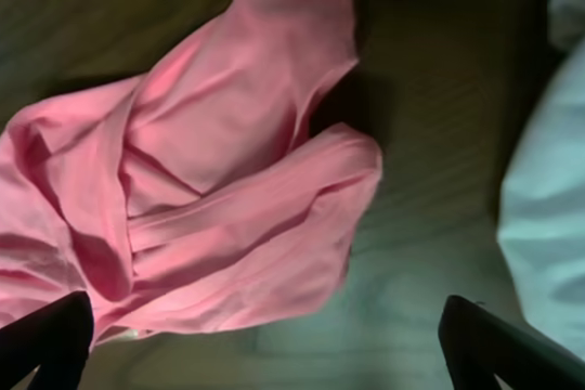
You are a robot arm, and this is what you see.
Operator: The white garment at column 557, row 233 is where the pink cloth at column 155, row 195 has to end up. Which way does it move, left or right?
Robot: Right.
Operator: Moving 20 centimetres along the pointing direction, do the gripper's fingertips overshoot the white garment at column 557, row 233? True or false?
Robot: True.
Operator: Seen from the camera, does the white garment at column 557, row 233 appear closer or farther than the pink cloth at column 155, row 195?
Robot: Closer.
